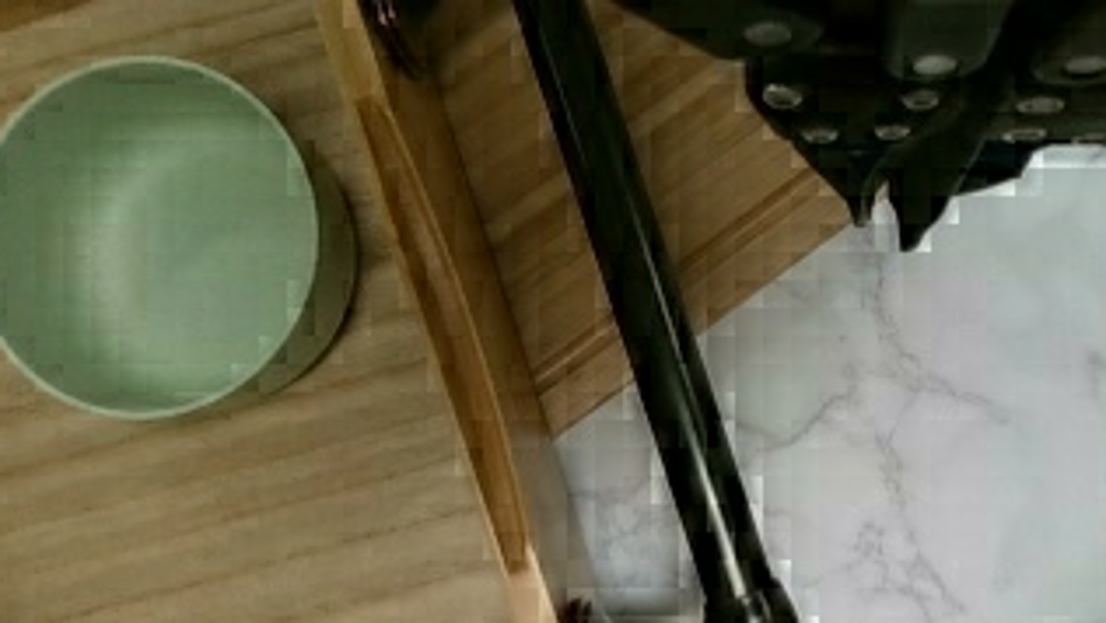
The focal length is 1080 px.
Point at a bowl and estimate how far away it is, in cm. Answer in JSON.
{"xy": [141, 239], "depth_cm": 38.4}
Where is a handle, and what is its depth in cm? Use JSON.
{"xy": [659, 369], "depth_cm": 32.2}
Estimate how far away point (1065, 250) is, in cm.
41.1
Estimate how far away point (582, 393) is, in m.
0.402
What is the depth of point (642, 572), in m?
0.412
